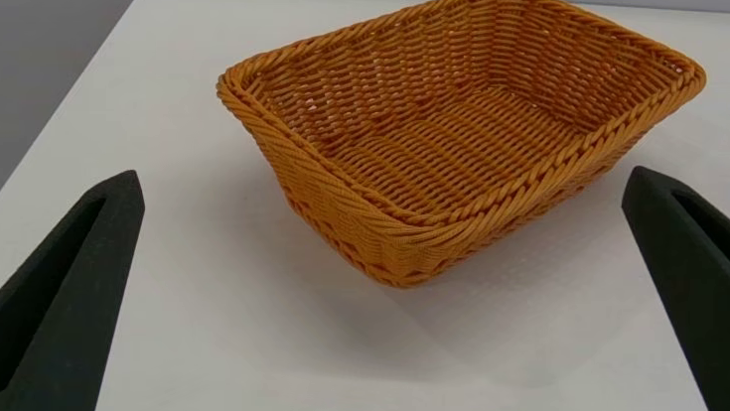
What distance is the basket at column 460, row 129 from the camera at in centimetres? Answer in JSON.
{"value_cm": 52}
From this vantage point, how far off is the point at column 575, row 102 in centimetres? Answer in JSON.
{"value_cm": 52}
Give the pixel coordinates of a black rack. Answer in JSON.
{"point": null}
